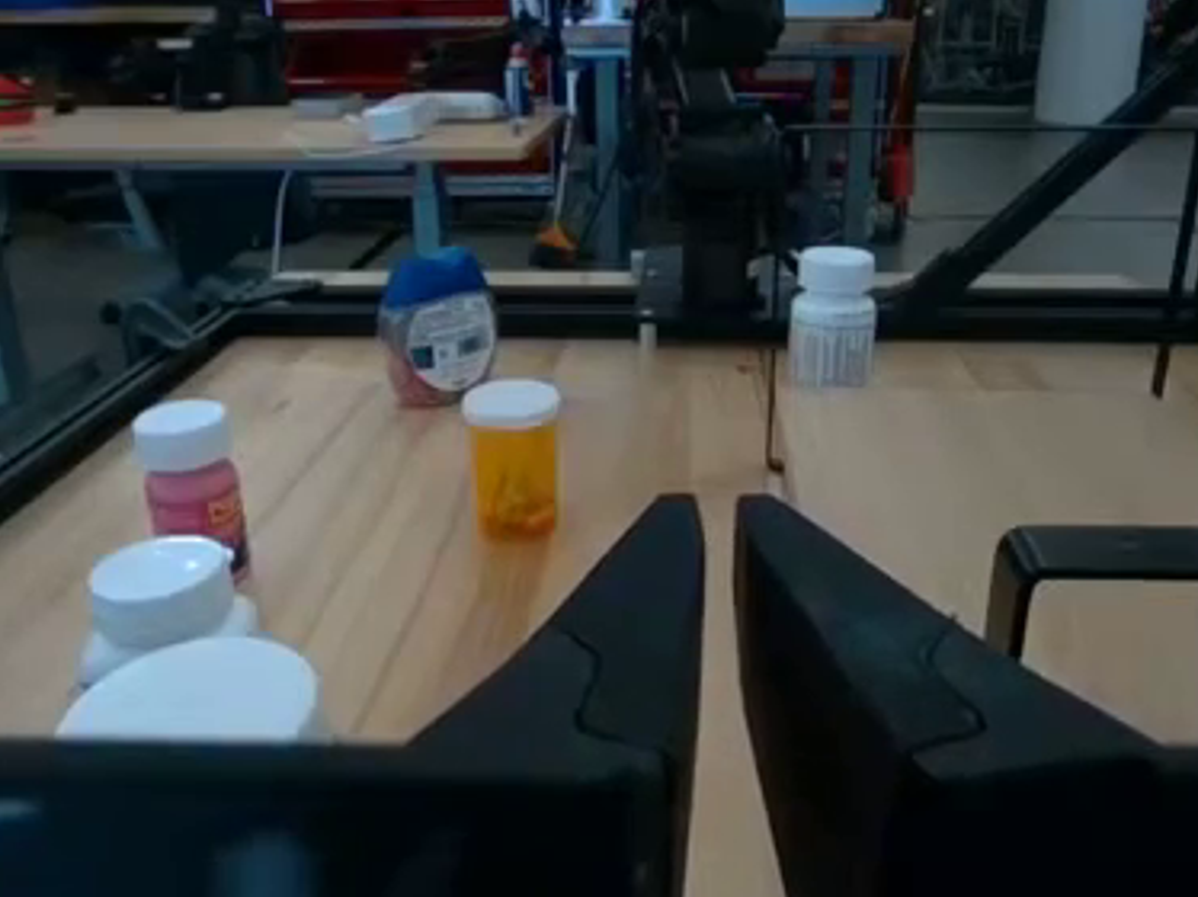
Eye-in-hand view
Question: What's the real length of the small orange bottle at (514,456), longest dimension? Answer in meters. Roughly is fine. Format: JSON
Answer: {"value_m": 0.07}

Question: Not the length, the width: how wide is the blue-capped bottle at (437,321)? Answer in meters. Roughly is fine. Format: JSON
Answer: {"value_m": 0.07}

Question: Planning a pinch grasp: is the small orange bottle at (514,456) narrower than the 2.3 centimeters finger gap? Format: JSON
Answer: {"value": false}

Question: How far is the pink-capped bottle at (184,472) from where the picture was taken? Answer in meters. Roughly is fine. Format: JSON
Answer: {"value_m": 0.43}

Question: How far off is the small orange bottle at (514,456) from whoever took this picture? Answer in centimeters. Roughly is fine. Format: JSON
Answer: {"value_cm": 48}

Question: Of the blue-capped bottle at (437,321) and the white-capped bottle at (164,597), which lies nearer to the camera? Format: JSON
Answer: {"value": "white-capped bottle"}

